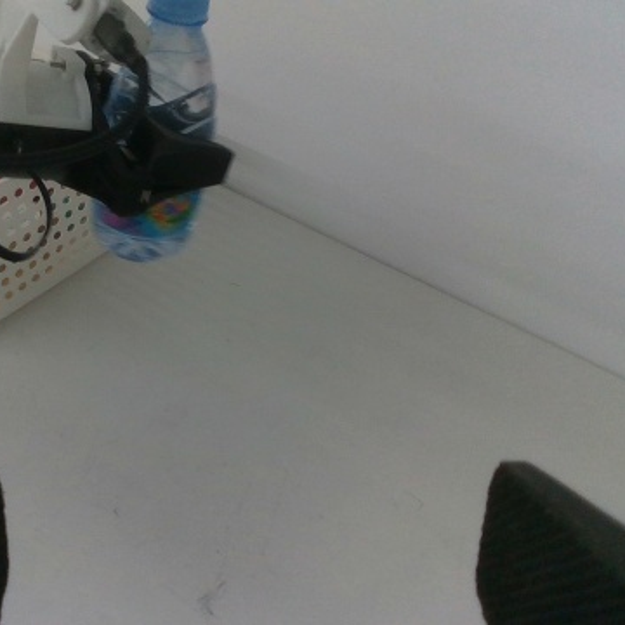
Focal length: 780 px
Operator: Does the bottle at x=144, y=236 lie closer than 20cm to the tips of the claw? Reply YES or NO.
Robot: NO
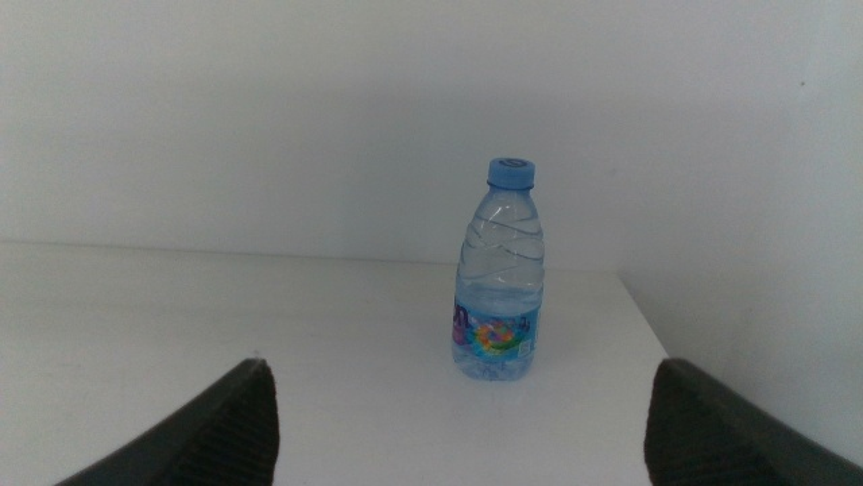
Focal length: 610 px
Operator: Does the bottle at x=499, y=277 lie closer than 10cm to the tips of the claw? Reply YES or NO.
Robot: NO
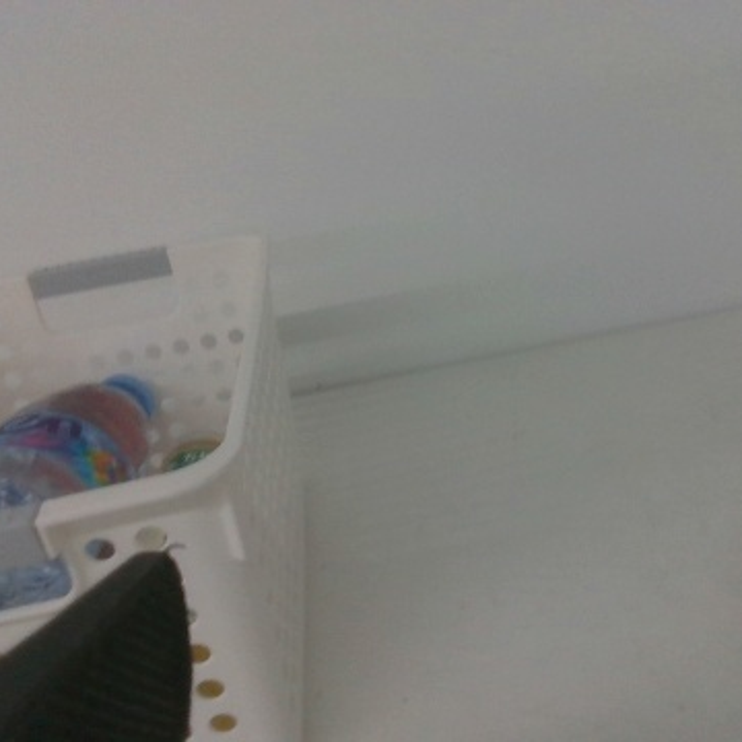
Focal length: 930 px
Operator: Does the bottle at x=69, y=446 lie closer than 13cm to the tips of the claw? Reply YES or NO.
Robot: NO
